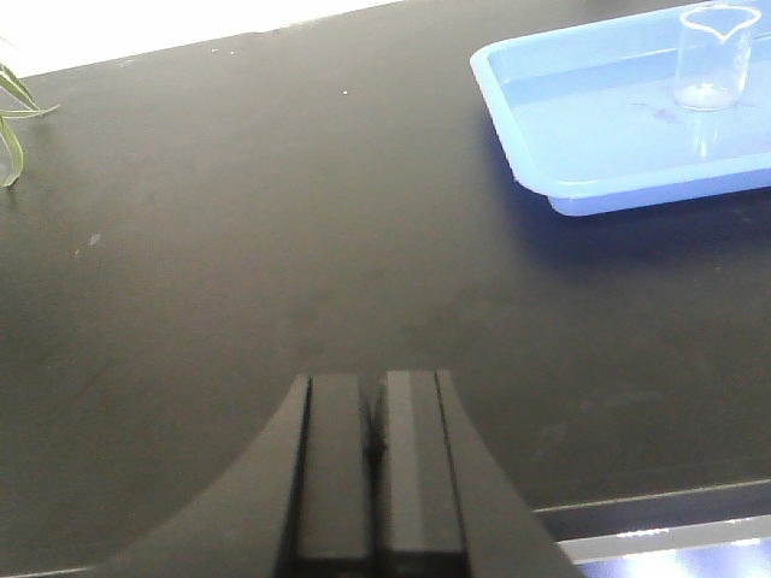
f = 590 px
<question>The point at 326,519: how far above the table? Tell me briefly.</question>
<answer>It's 14.9 centimeters up.</answer>
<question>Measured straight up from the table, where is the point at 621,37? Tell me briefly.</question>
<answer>It's 2.0 centimeters up.</answer>
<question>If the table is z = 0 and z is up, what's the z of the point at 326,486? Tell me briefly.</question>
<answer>Its height is 14.7 centimeters.</answer>
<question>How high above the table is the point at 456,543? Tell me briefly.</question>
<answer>It's 15.1 centimeters up.</answer>
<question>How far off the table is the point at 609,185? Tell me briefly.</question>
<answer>It's 3.0 centimeters up.</answer>
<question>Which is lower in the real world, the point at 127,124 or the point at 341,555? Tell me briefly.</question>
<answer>It's the point at 127,124.</answer>
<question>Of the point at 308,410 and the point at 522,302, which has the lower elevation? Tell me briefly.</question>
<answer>It's the point at 522,302.</answer>
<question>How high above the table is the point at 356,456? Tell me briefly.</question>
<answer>Its height is 14.4 centimeters.</answer>
